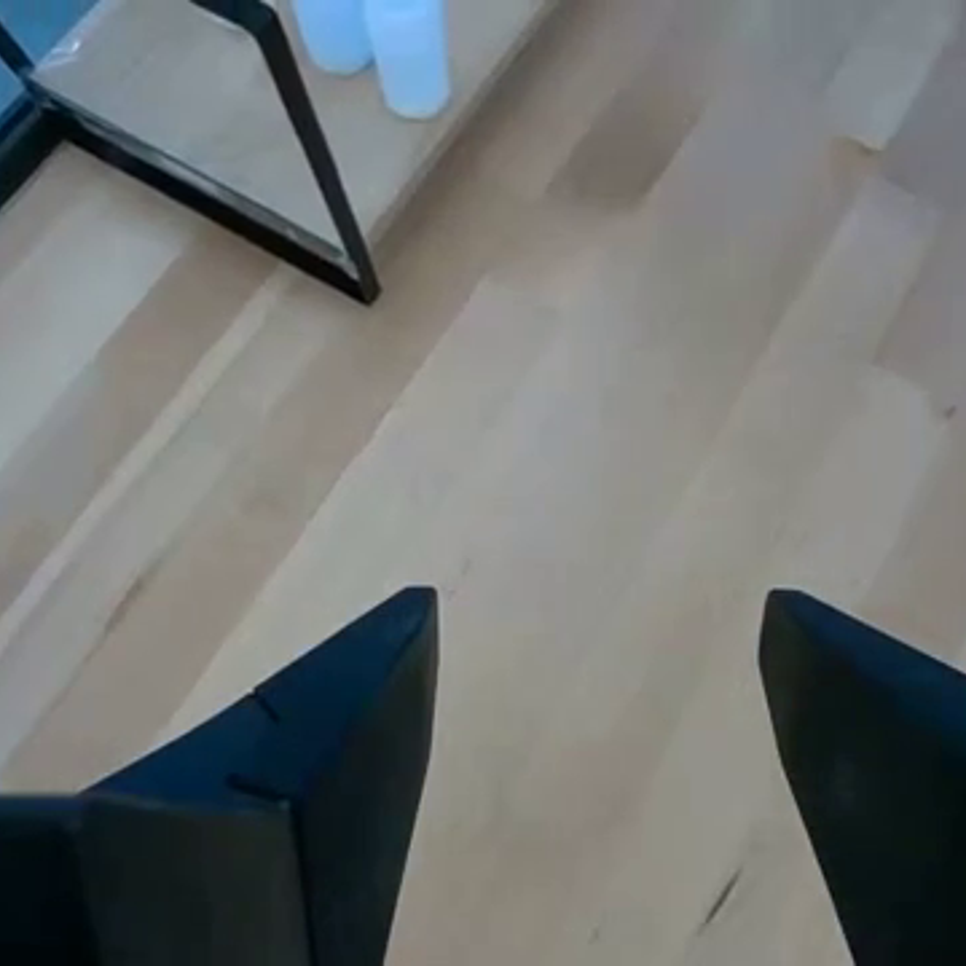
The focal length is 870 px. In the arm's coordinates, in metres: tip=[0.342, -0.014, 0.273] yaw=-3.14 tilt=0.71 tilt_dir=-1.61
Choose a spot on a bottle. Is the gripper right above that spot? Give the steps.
Bottle: pixel (409, 49)
Going straight down, the gripper lands at: (522, 767)
Error right in the picture ≈ -0.054 m
Error up in the picture ≈ 0.294 m
Picture right, in the arm's axes = (cos(yaw), sin(yaw)) = (cos(-3.14), sin(-3.14)) = (-1.000, -0.002)
Picture up, in the arm's axes = (-sin(yaw), cos(yaw)) = (0.002, -1.000)
Move = error right × picture right + error up × picture up = -0.054 × (-1.000, -0.002) + 0.294 × (0.002, -1.000) = (0.055, -0.294) m
Target = tip + move = (0.342, -0.014) + (0.055, -0.294) = (0.397, -0.308) m
Length of the move = √(0.055² + (-0.294)²) = 0.299 m
Lined up (within 0.02 m)? 0.299 ≥ 0.02, so no
